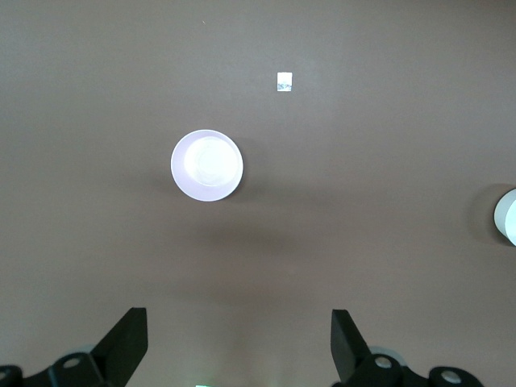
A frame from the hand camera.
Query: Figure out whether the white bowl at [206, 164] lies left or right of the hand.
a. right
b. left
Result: b
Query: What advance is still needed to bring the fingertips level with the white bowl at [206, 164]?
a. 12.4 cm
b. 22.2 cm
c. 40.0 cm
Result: c
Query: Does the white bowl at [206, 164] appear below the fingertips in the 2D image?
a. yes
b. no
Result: b
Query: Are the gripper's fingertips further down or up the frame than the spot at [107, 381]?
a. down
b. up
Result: b
